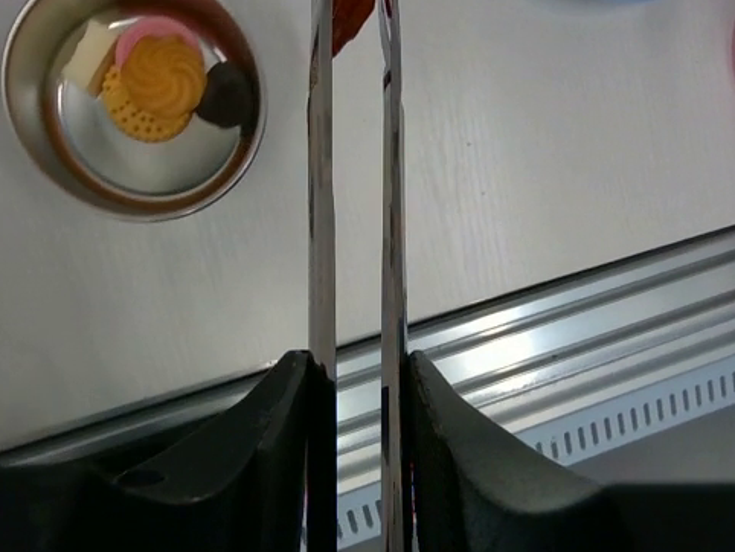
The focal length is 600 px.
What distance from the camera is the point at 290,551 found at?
0.325 ft

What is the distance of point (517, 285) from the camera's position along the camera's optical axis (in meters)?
0.403

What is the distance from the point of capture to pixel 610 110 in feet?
1.306

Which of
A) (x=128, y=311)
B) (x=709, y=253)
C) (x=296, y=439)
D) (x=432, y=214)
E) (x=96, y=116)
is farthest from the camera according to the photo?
(x=709, y=253)

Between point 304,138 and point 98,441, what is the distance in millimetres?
221

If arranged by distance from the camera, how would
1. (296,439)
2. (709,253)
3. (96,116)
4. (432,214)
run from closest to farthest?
(296,439) → (96,116) → (432,214) → (709,253)

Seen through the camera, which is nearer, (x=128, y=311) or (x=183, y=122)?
(x=183, y=122)

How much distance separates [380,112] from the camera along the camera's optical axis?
1.191 feet

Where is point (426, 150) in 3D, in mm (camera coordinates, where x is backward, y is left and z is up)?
(-374, -36, 78)

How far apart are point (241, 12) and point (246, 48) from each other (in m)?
0.061

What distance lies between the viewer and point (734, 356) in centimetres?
45.3

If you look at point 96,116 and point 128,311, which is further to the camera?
point 128,311

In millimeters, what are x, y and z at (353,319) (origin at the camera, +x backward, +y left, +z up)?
(-381, 9, -28)

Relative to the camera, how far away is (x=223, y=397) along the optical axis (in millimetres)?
370

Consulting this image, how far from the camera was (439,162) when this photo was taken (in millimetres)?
377

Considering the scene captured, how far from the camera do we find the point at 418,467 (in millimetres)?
104

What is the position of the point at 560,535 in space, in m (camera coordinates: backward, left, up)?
(-0.039, -0.013, -0.017)

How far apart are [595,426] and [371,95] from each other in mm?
283

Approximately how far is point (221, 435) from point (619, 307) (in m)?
0.389

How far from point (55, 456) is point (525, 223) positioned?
329 millimetres

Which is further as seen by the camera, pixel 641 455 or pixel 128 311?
pixel 641 455

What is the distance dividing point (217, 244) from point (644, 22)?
0.310 metres

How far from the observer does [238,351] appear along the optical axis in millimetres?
366
